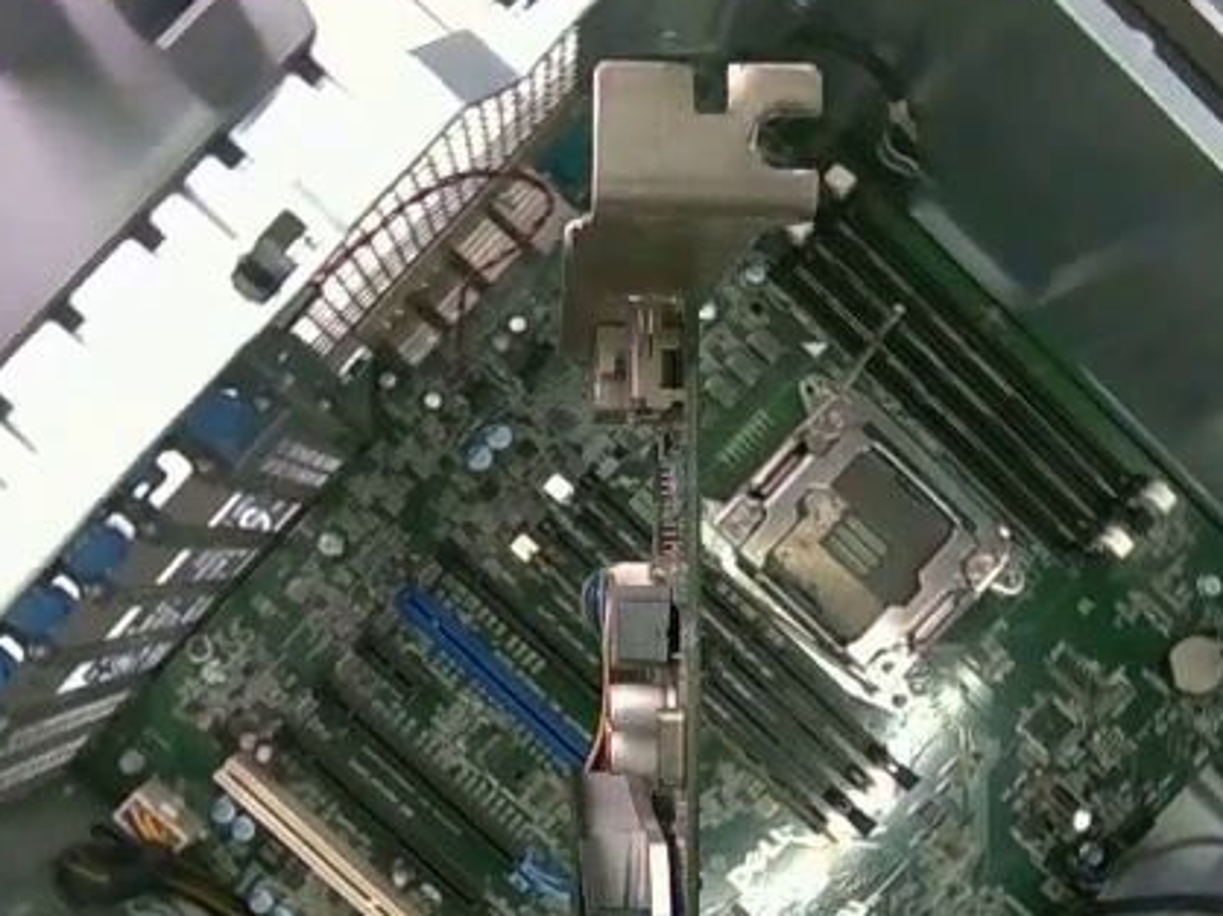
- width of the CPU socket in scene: 0.082 m
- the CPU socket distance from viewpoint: 0.386 m
